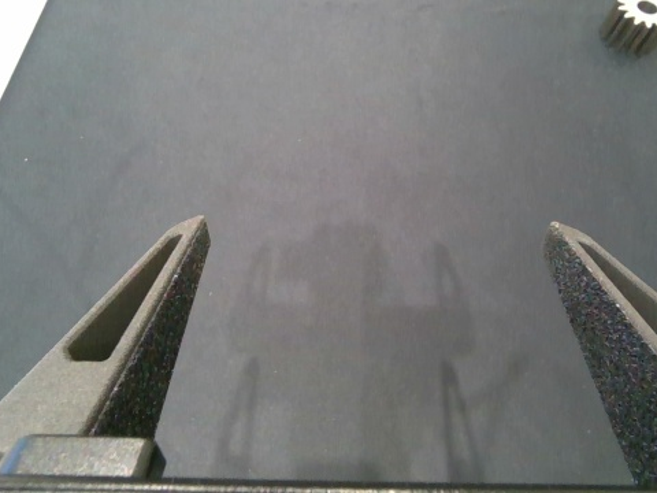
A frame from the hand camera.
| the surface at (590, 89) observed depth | 12.4 inches. |
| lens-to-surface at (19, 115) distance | 12.2 inches. |
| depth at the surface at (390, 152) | 11.6 inches. |
